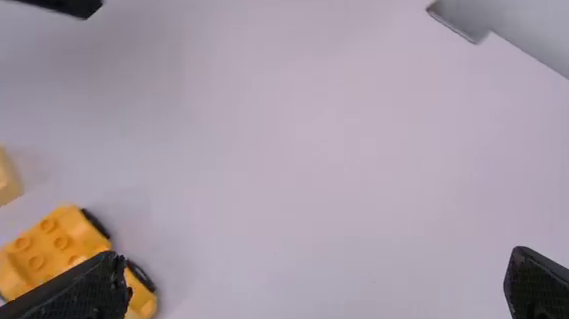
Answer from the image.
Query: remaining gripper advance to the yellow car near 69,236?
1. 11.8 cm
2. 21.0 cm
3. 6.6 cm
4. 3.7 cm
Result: 1
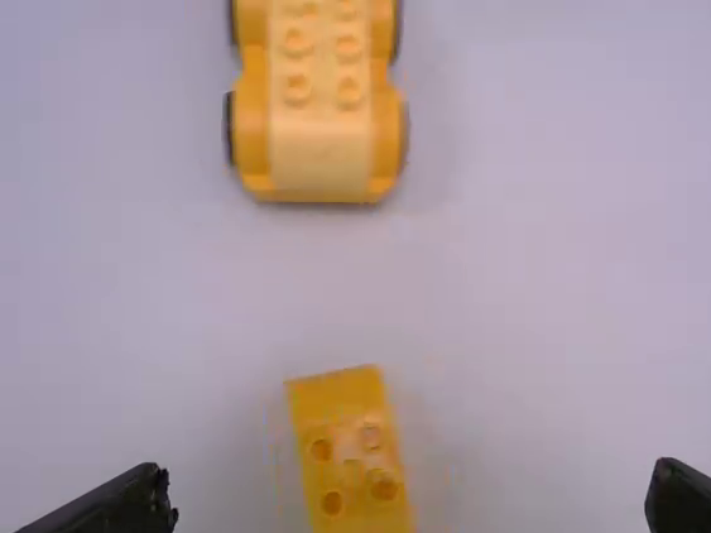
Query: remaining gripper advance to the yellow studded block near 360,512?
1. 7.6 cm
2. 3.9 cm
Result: 2
